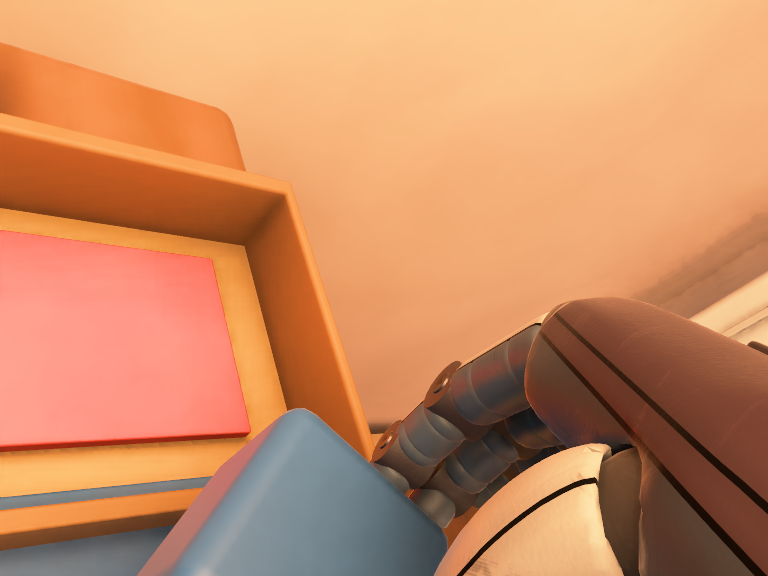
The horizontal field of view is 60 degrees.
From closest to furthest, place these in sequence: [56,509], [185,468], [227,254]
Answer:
[56,509] → [185,468] → [227,254]

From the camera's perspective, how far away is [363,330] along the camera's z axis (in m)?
0.894

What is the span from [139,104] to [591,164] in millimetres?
533

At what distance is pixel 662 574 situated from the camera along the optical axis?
0.202 ft

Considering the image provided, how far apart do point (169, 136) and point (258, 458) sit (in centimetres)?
22.5

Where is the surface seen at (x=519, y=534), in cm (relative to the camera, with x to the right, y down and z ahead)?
(1.5, 2.8, 7.4)

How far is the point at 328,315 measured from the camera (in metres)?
0.243

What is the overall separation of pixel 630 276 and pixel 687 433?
1.028 metres

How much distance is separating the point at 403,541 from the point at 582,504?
75 mm

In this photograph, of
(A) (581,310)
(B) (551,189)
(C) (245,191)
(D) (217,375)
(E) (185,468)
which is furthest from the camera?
(B) (551,189)

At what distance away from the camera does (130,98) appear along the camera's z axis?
12.31 inches

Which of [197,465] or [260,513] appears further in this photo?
[197,465]

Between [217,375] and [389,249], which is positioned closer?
[217,375]

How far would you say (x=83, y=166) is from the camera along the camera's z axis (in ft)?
0.735

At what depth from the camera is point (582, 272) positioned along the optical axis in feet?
3.148

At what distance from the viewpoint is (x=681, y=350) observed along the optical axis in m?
0.082

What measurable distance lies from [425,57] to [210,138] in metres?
0.240

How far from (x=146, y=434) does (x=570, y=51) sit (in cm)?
48.8

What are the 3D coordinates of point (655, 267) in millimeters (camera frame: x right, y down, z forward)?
(426, -32, 1032)

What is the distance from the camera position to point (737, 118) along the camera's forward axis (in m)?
0.733

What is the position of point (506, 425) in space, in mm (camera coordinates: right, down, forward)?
(28, 32, 153)

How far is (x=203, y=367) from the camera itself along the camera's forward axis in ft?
0.769

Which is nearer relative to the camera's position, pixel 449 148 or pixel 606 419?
pixel 606 419
